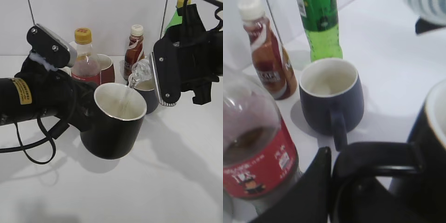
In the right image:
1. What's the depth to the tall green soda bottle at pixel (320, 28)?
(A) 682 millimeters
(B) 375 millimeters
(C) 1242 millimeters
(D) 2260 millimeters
(B)
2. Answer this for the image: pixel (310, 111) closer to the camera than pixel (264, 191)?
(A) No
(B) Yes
(A)
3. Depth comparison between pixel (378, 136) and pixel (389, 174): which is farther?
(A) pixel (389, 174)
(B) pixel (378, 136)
(B)
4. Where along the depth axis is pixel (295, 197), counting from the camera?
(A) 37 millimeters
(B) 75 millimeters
(B)
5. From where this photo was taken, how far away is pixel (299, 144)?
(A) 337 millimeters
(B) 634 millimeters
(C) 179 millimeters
(A)
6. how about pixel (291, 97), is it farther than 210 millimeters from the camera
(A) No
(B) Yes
(B)
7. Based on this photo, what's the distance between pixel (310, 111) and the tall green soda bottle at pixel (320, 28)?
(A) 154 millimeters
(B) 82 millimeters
(A)
